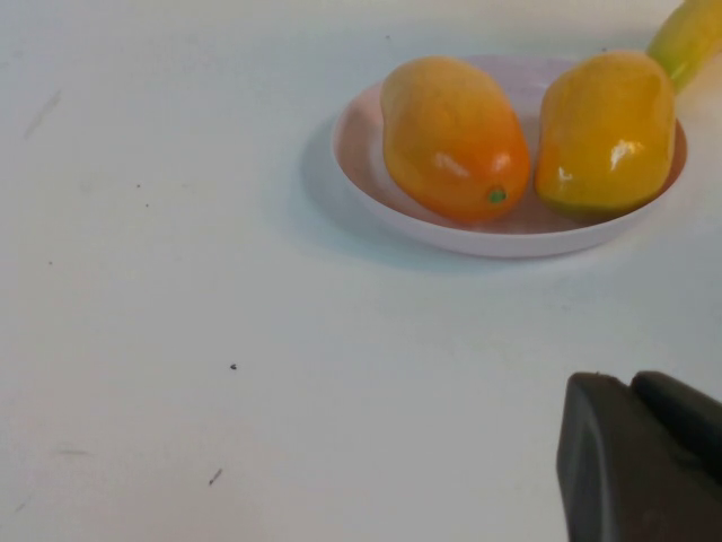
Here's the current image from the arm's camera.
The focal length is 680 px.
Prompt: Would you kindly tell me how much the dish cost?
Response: I'm sorry, but I can't tell the dish's price from a photo.

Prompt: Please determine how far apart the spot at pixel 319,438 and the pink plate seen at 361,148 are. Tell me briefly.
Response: Roughly 18.4 cm.

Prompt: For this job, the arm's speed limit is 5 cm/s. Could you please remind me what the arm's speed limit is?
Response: It's 5 cm/s.

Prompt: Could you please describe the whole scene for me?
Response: A shallow, pale pink dish sits on a whitish surface and holds rounded, yellow-orange objects that look like fruit. Another yellowish object is partly in view at the top right. Part of a dark gripper shows at the bottom right, and the surface has a few small dark marks.

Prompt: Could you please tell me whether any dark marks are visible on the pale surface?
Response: Yes, there are a few.

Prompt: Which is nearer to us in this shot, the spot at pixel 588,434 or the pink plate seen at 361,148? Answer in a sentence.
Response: The spot at pixel 588,434 sits closer.

